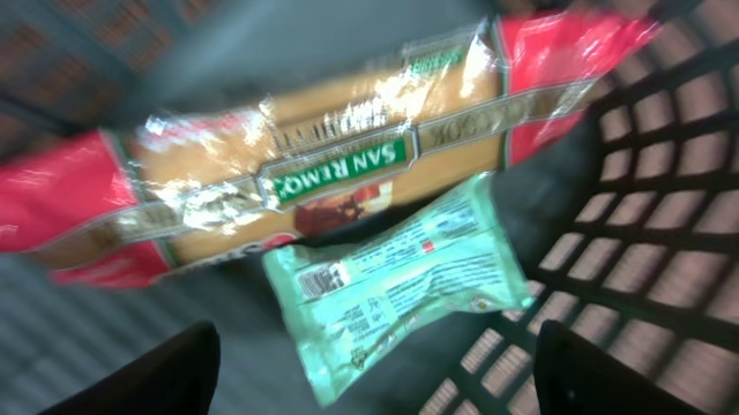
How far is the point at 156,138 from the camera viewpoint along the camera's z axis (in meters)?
0.163

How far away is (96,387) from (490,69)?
0.186 metres

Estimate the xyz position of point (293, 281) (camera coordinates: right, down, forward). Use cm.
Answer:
(-3.8, 3.6, 18.5)

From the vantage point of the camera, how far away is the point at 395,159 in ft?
0.619

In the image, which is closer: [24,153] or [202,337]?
[202,337]

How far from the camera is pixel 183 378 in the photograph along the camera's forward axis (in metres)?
0.078

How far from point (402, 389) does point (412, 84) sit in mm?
170

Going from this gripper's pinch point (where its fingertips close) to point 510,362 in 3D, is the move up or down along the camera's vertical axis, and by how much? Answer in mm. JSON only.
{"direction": "down", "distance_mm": 41}

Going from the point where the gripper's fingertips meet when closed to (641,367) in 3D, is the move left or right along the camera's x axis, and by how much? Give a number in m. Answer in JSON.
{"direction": "right", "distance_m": 0.098}

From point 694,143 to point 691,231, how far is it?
4.9 cm

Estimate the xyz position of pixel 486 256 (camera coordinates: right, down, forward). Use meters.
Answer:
(0.059, 0.024, 0.192)

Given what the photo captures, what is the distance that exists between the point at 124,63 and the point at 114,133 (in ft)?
0.147

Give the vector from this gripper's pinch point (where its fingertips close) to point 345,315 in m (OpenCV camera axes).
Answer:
(-0.012, 0.019, 0.090)

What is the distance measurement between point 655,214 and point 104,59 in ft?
0.874

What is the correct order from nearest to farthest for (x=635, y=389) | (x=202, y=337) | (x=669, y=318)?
(x=635, y=389), (x=202, y=337), (x=669, y=318)

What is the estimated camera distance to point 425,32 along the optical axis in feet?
0.748

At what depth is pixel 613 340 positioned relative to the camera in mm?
149

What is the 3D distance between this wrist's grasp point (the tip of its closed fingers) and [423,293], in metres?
0.098

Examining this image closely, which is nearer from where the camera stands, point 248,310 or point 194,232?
point 194,232

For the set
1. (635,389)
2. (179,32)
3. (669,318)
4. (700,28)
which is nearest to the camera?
(635,389)

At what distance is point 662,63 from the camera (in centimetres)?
18.0

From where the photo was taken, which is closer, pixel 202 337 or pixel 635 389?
pixel 635 389

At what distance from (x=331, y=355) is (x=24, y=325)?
0.165 m

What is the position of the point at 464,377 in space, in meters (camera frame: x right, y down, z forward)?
(0.049, 0.089, 0.197)

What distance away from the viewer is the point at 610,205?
20.5cm

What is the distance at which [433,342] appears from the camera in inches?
8.82

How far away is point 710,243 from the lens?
0.146m
